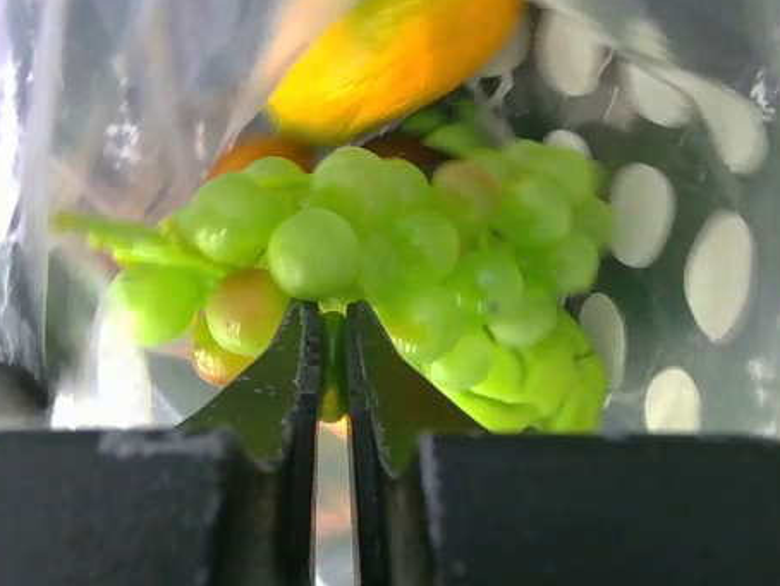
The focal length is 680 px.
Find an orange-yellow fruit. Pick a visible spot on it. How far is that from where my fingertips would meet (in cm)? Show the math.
Where the fingertips would meet: pixel (335, 310), depth ≈ 14.9 cm
Orange-yellow fruit: pixel (389, 43), depth ≈ 23.1 cm
Forward = object depth - fingertip depth = 23.1 - 14.9 = 8.2 cm
Right of the fingertips ≈ 1.7 cm
Down from the fingertips ≈ -8.1 cm
Total distance = √(forward² + right² + down²) = √(8.2² + 1.7² + (-8.1)²) = 11.7 cm
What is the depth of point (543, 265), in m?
0.196
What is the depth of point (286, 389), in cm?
9.1
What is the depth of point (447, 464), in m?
0.032
